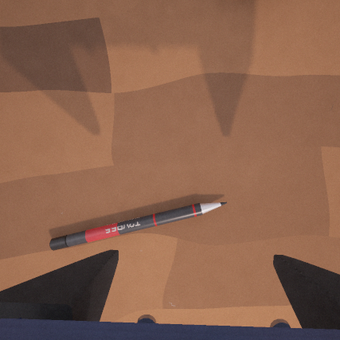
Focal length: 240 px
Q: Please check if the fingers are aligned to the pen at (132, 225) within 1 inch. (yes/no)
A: no
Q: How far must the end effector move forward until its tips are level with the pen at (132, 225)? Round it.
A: ~0.05 meters
